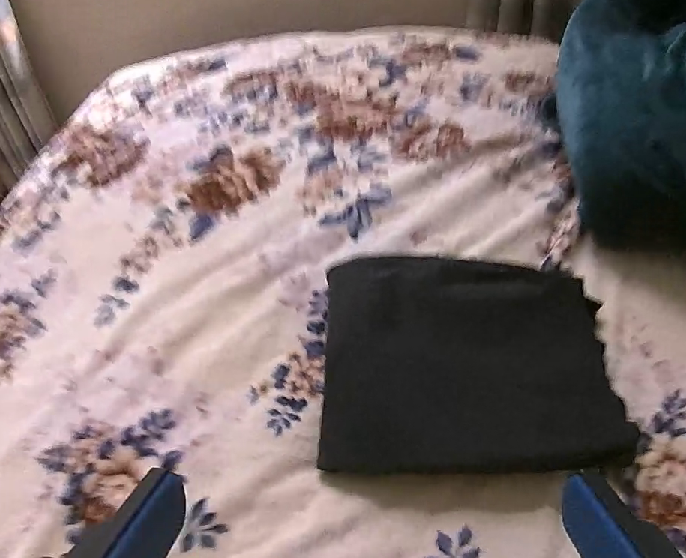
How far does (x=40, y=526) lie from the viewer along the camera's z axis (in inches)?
13.30

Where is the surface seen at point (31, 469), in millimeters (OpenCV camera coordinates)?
(-342, 191, 379)

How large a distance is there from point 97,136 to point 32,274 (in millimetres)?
380

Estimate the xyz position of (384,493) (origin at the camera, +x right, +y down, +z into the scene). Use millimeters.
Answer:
(35, 185, 366)

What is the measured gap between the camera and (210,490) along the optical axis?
0.371 metres

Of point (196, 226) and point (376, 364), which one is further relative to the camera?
point (196, 226)

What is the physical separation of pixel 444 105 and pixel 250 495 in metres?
0.672

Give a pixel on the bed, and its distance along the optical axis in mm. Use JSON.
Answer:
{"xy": [67, 368], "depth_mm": 465}

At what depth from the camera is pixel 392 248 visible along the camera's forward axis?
0.544 m

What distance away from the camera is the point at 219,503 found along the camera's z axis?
1.192ft

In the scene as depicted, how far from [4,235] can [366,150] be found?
2.144ft

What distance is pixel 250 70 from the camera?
90.7cm

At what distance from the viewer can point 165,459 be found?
1.282 feet

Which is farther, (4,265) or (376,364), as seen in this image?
(4,265)

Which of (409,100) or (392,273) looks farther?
(409,100)

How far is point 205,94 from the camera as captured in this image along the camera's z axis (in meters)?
0.860

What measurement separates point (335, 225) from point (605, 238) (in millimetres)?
348

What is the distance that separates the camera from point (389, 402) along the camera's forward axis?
1.290 ft
